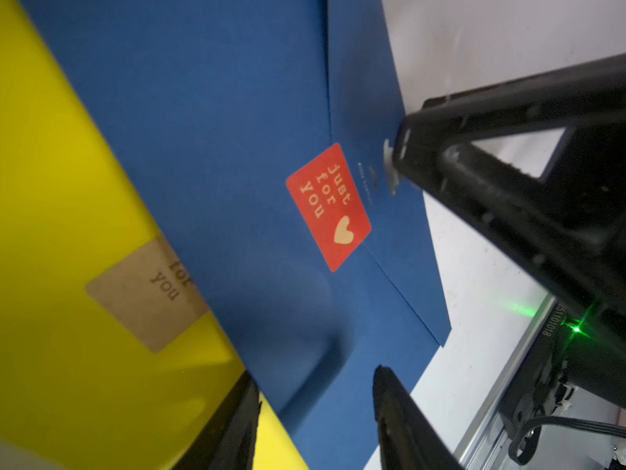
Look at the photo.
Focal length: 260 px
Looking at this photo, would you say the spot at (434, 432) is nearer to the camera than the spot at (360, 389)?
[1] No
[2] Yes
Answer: [2] Yes
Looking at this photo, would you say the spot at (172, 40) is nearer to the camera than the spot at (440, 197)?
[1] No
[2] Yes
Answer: [2] Yes
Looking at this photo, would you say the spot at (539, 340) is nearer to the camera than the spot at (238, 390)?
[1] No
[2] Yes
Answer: [1] No
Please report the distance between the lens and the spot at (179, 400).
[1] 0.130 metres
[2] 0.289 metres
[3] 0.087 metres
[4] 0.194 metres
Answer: [3] 0.087 metres
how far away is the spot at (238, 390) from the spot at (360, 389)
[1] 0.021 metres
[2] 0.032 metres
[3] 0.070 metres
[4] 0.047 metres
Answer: [3] 0.070 metres
